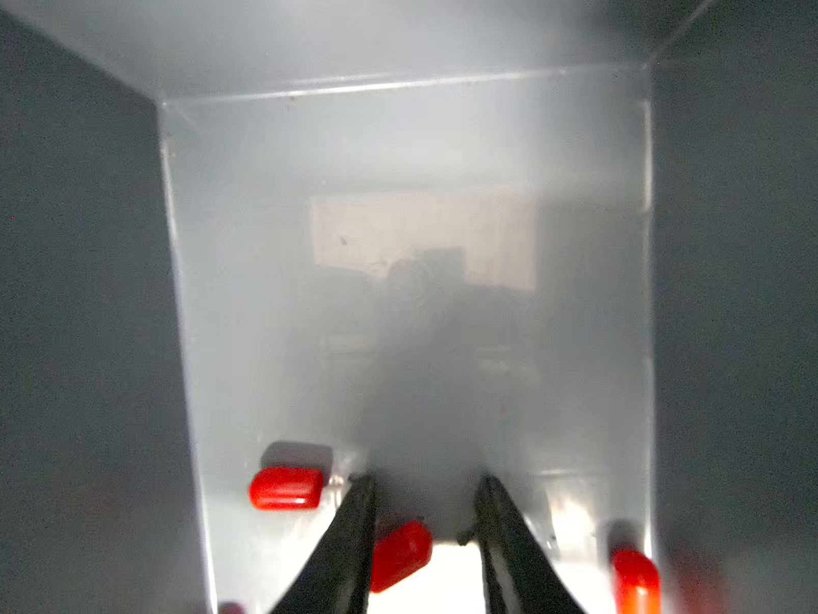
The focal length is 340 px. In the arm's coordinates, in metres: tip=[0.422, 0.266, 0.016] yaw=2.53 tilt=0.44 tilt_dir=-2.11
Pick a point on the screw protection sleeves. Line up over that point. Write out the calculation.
Screw protection sleeves: at (399, 552)
Spot straight below the gripper: (432, 497)
Gap right in the image ≈ -0.008 m
Gap up in the image ≈ -0.012 m
Image right, in the arm's axes = (cos(yaw), sin(yaw)) = (cos(2.53), sin(2.53)) = (-0.819, 0.574)
Image up, in the arm's axes = (-sin(yaw), cos(yaw)) = (-0.574, -0.819)
Move = gap right * image right + gap up * image up = -0.008 * (-0.819, 0.574) + (-0.012) * (-0.574, -0.819) = (0.013, 0.005) m
New position = tip + move = (0.422, 0.266) + (0.013, 0.005) = (0.435, 0.271) m
Length of the move = sqrt(0.013^2 + 0.005^2) = 0.014 m
Lined up before the move (within 0.02 m)? 0.014 < 0.02, so yes
